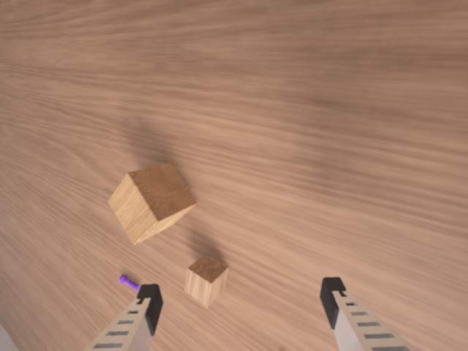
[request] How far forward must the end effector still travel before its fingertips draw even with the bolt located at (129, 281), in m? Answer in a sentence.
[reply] The fingertips would draw even with the bolt located at (129, 281) after a forward move of 0.120 m.
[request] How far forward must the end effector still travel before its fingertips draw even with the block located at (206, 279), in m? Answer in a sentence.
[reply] The fingertips would draw even with the block located at (206, 279) after a forward move of 0.048 m.
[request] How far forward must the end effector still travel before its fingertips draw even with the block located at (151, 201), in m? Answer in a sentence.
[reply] The fingertips would draw even with the block located at (151, 201) after a forward move of 0.067 m.
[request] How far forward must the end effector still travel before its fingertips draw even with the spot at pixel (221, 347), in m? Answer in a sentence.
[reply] The fingertips would draw even with the spot at pixel (221, 347) after a forward move of 0.052 m.
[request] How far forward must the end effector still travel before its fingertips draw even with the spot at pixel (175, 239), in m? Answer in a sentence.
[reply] The fingertips would draw even with the spot at pixel (175, 239) after a forward move of 0.099 m.
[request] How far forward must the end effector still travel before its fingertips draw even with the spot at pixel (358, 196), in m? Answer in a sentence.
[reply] The fingertips would draw even with the spot at pixel (358, 196) after a forward move of 0.034 m.
